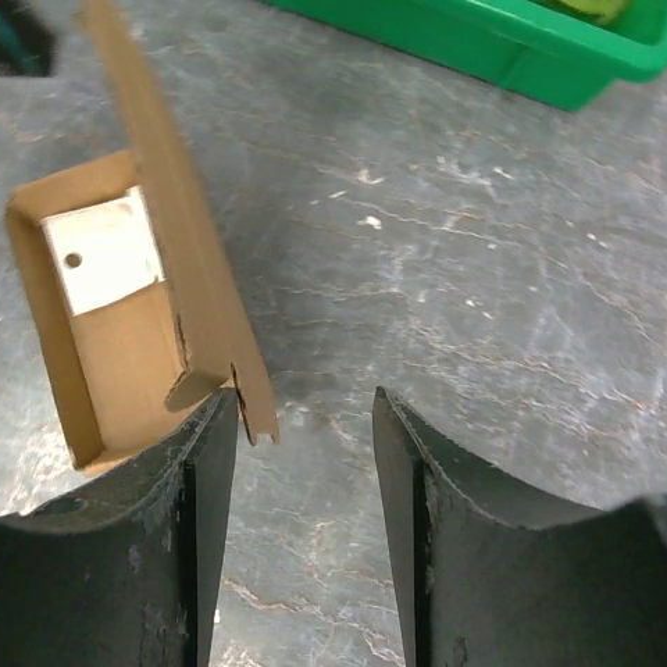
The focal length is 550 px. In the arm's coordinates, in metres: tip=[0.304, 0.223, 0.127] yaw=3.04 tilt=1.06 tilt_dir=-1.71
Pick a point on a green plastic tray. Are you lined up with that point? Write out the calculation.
Green plastic tray: pixel (531, 49)
Spot straight below the gripper: (289, 415)
Error right in the image ≈ 0.112 m
Error up in the image ≈ 0.166 m
Image right, in the arm's axes = (cos(yaw), sin(yaw)) = (cos(3.04), sin(3.04)) = (-0.995, 0.101)
Image up, in the arm's axes = (-sin(yaw), cos(yaw)) = (-0.101, -0.995)
Move = error right × image right + error up × image up = 0.112 × (-0.995, 0.101) + 0.166 × (-0.101, -0.995) = (-0.128, -0.154) m
New position = tip + move = (0.304, 0.223) + (-0.128, -0.154) = (0.176, 0.069) m
Length of the move = √((-0.128)² + (-0.154)²) = 0.200 m
Lined up (within 0.02 m)? 0.200 ≥ 0.02, so no
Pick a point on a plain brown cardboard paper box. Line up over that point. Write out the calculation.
Plain brown cardboard paper box: pixel (136, 361)
Spot straight below the gripper: (289, 415)
Error right in the image ≈ -0.072 m
Error up in the image ≈ 0.025 m
Image right, in the arm's axes = (cos(yaw), sin(yaw)) = (cos(3.04), sin(3.04)) = (-0.995, 0.101)
Image up, in the arm's axes = (-sin(yaw), cos(yaw)) = (-0.101, -0.995)
Move = error right × image right + error up × image up = -0.072 × (-0.995, 0.101) + 0.025 × (-0.101, -0.995) = (0.069, -0.032) m
New position = tip + move = (0.304, 0.223) + (0.069, -0.032) = (0.373, 0.191) m
Length of the move = √(0.069² + (-0.032)²) = 0.076 m
Already lined up (within 0.02 m)? 0.076 ≥ 0.02, so no
